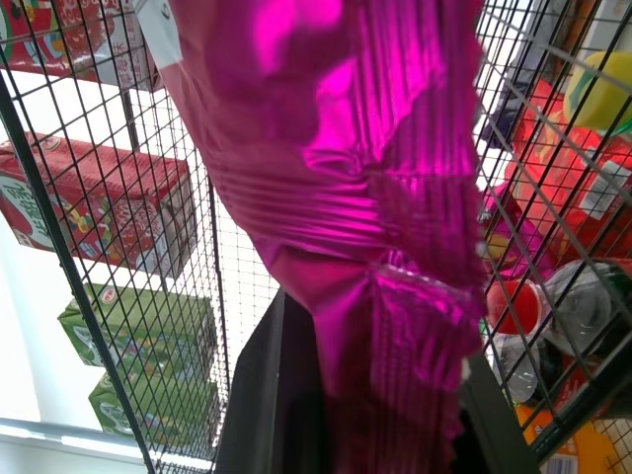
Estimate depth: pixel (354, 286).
6.0 centimetres
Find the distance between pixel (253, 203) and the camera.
6.6 centimetres
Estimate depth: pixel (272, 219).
6.5 centimetres
